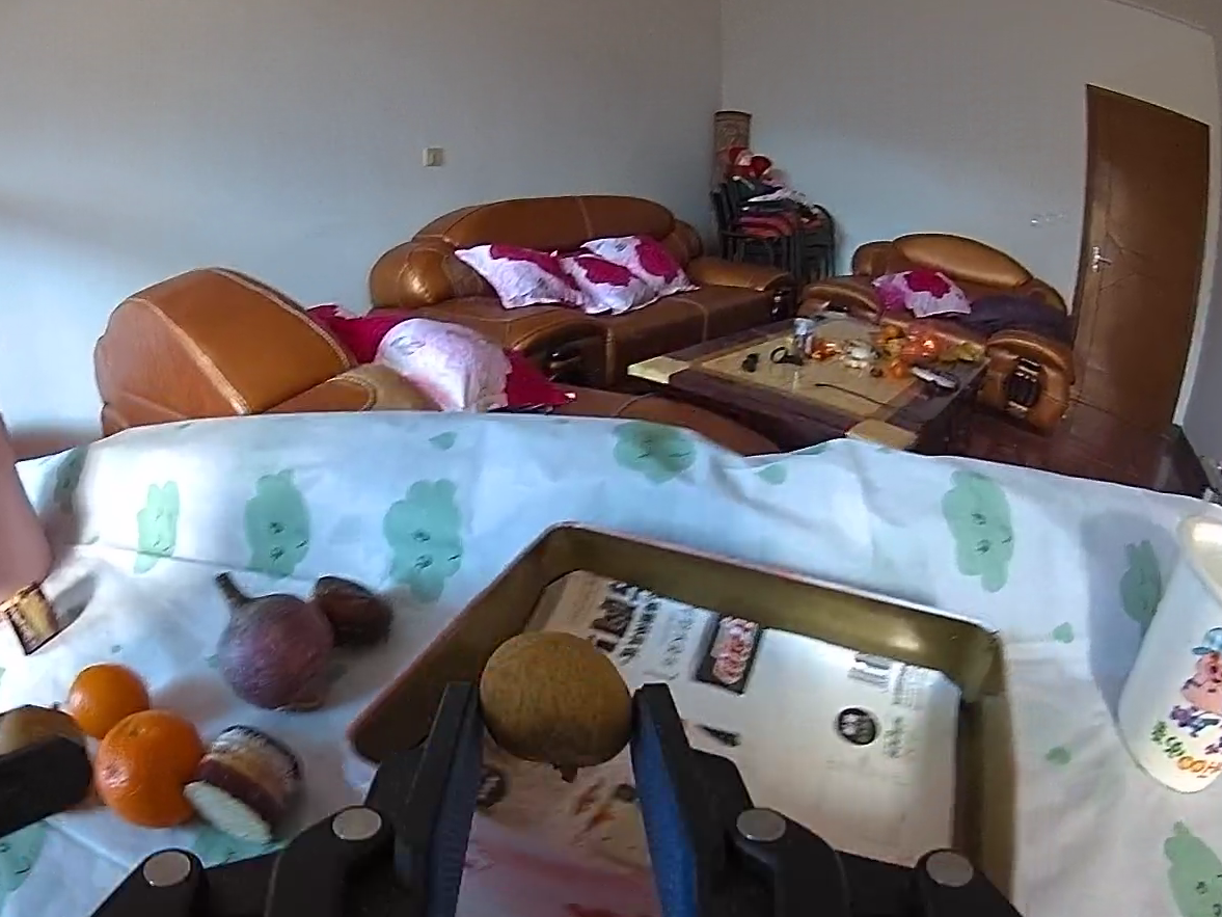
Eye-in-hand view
How far off is the brown fruit seen at 552,697 from whoever took this picture?
[A] 4.4 inches [B] 8.9 inches
[A]
Before the grasp: does the brown fruit seen at 552,697 fit within a 1.8 inches grip aperture?
[A] Yes [B] No
[A]
